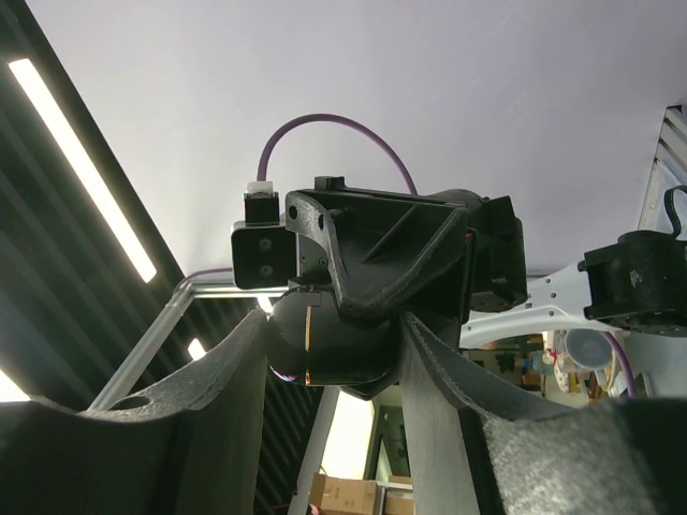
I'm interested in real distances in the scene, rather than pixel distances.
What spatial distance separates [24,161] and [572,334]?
2.524 meters

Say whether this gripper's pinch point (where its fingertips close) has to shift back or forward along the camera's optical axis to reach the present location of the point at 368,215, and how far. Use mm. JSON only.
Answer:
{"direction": "forward", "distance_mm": 61}

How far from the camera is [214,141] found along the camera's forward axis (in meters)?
0.740

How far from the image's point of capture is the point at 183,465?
0.195 feet

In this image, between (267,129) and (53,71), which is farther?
(53,71)

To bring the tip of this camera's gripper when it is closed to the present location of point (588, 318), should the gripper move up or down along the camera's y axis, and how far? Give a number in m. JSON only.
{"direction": "down", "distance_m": 0.035}

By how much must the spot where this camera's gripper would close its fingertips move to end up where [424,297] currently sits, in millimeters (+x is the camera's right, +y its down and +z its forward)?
(42, -2, 54)

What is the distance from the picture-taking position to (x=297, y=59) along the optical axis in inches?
24.53

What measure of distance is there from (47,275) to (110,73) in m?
1.964

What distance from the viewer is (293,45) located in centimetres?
61.2

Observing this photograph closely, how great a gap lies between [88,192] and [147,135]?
169.9 centimetres

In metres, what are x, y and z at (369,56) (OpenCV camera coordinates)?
(0.041, -0.291, 0.601)

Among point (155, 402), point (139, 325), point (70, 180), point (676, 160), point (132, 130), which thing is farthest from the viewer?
point (139, 325)

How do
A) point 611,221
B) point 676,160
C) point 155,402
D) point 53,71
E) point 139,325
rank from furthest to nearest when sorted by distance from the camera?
point 139,325 > point 53,71 > point 611,221 > point 676,160 > point 155,402

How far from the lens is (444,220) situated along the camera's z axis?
0.188 metres

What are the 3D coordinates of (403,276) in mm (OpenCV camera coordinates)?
(21, 6, 146)

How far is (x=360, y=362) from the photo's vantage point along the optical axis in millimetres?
133

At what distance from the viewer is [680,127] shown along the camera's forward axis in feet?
1.756

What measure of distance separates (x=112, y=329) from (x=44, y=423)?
2908mm

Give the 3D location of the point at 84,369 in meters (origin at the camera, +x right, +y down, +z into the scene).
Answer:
(-1.499, 0.648, 2.421)

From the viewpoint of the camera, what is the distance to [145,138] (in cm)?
76.7

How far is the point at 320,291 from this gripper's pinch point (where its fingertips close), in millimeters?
11

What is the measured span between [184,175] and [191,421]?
0.812 m

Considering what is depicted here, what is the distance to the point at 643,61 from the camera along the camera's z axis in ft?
1.766

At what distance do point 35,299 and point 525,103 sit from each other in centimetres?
247.6

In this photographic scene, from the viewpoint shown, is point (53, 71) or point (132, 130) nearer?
point (132, 130)

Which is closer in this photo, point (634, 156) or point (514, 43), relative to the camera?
point (514, 43)
